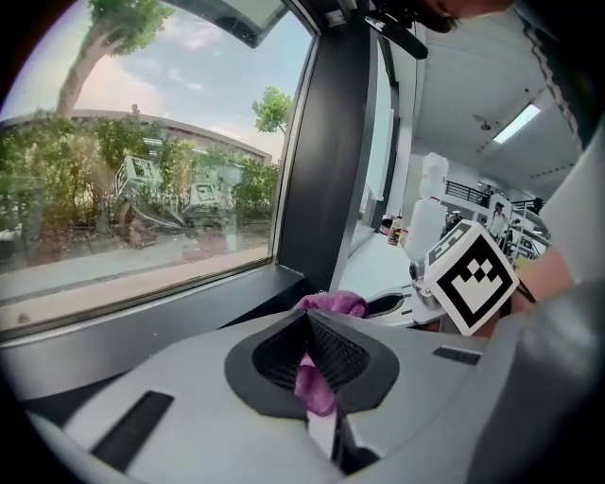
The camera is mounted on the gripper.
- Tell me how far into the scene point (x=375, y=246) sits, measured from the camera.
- 867 mm
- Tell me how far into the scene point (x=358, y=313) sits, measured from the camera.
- 144 mm
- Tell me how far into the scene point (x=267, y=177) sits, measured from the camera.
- 227 mm
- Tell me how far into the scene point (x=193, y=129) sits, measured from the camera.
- 114 mm
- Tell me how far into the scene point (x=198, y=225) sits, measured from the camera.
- 159 mm
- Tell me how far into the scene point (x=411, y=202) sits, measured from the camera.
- 2077 mm
